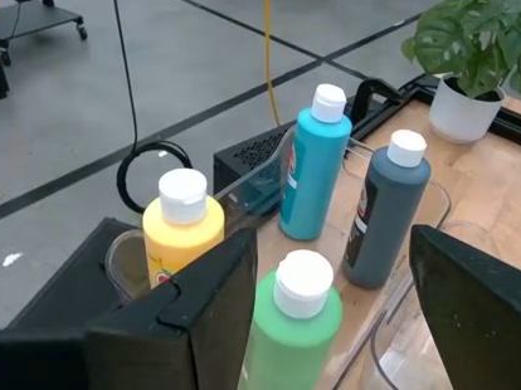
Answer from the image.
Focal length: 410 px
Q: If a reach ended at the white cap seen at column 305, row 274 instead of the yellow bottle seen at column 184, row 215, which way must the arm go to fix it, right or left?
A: left
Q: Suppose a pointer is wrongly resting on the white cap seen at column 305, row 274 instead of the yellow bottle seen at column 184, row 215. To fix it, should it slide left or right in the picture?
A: left
